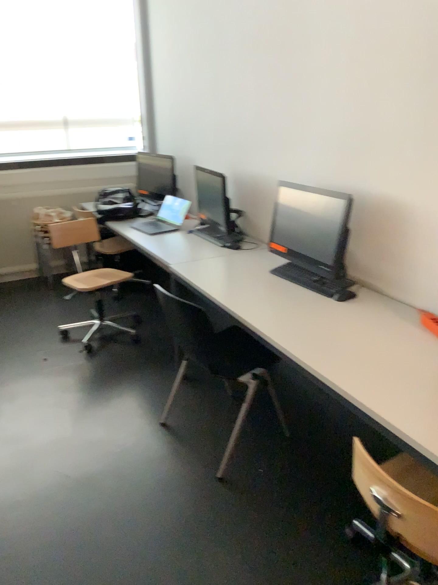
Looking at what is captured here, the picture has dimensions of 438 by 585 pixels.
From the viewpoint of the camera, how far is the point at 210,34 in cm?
328

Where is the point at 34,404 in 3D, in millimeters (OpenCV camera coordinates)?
(-1041, 669, 2752)

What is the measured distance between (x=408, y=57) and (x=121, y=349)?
7.94 feet

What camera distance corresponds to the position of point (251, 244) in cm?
313

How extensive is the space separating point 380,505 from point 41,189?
4.15m

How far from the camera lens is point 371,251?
2.29 m

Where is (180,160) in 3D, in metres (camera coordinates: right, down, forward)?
(-0.32, -1.06, 4.08)

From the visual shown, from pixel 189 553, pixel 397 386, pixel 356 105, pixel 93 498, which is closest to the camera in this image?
pixel 397 386

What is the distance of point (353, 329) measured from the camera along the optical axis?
6.39 ft

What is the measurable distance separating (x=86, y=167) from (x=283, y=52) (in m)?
2.67

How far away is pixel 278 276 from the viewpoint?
8.28ft

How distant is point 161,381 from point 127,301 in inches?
53.7

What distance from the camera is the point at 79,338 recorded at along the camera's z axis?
3.49m

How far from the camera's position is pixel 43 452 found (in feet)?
7.75

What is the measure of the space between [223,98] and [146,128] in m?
1.56

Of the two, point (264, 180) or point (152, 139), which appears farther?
point (152, 139)

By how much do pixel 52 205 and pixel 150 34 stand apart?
1786mm

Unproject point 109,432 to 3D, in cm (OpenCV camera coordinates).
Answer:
(-56, 75, 250)

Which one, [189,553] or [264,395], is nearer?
[189,553]

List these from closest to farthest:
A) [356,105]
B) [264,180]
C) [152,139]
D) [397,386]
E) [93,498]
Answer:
[397,386] < [93,498] < [356,105] < [264,180] < [152,139]

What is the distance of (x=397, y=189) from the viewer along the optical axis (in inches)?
82.2

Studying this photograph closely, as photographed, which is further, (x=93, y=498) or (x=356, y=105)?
(x=356, y=105)

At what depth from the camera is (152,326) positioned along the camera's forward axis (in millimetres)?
3648
